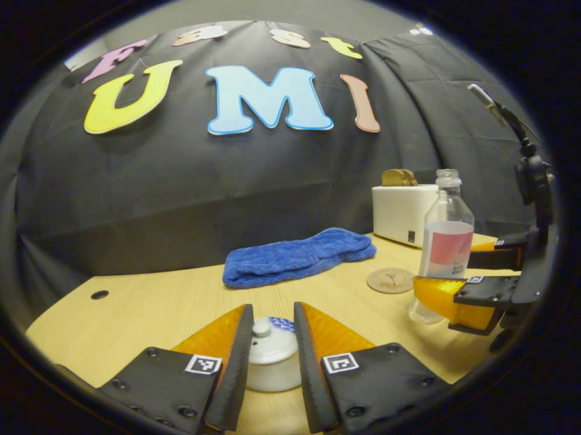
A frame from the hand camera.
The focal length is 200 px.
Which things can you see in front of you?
I can see a folded towel, a toaster, a bottle, a round coaster, a small white lidded pot, gripper fingers and colorful letters on a black curtain.
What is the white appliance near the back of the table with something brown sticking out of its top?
It looks like a toaster with bread in it.
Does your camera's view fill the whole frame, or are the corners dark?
The corners are dark, because the wide-angle view is surrounded by a black rounded border.
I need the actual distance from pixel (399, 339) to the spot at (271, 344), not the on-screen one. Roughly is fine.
166mm
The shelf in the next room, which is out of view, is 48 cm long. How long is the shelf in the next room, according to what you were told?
48 cm
